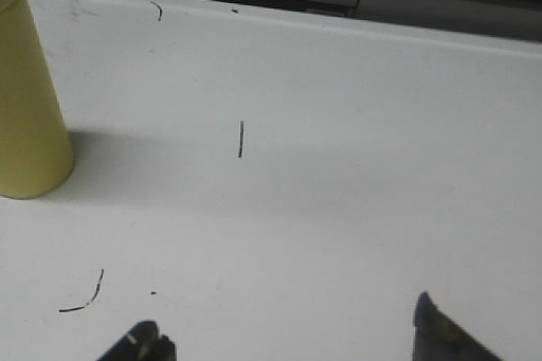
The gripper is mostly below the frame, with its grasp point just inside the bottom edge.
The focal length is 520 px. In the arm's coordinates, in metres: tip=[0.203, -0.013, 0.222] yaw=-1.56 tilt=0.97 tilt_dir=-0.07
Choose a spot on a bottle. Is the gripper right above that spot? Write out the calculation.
Bottle: pixel (2, 109)
Where the gripper would land: below the image
Gap right in the image: about -0.146 m
Gap up in the image: about 0.176 m
Image right, in the arm's axes = (cos(yaw), sin(yaw)) = (cos(-1.56), sin(-1.56)) = (0.011, -1.000)
Image up, in the arm's axes = (-sin(yaw), cos(yaw)) = (1.000, 0.011)
Move = gap right * image right + gap up * image up = -0.146 * (0.011, -1.000) + 0.176 * (1.000, 0.011) = (0.174, 0.148) m
New position = tip + move = (0.203, -0.013) + (0.174, 0.148) = (0.377, 0.135) m
Length of the move = sqrt(0.174^2 + 0.148^2) = 0.228 m
Lined up (within 0.02 m)? 0.228 >= 0.02, so no
